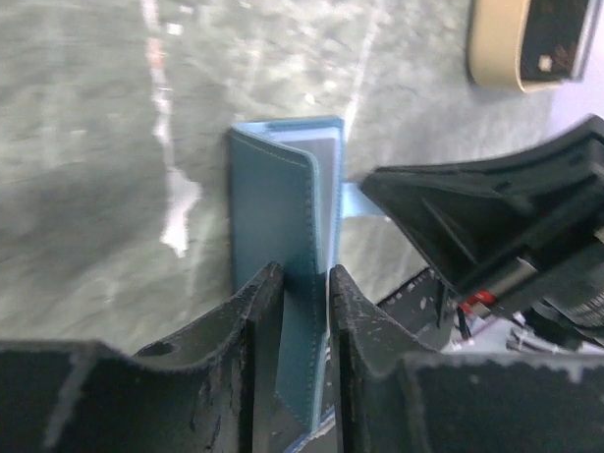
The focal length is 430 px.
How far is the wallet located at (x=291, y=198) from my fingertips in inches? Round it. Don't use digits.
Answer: One inch
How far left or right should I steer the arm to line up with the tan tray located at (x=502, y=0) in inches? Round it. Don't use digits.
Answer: Right: five inches
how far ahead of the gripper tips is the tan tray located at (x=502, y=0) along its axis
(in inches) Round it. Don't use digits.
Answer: Ten inches
